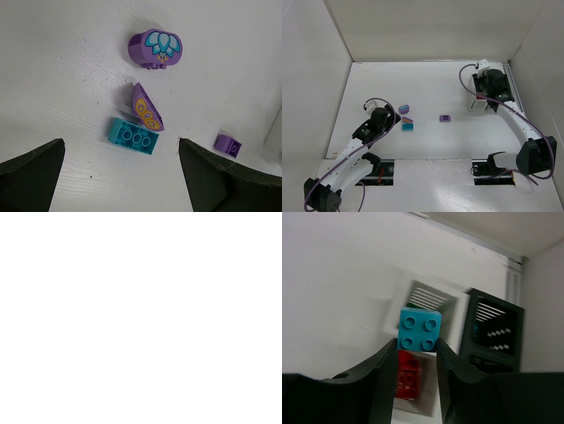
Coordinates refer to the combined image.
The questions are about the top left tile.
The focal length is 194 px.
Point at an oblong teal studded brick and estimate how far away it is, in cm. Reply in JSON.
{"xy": [133, 136], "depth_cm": 24.8}
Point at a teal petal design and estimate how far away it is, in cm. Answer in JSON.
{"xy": [155, 48], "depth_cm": 22.6}
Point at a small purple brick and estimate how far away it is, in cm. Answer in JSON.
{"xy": [228, 145], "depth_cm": 35.8}
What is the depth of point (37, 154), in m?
0.109
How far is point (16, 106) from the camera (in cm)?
19.6
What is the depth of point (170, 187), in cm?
33.1
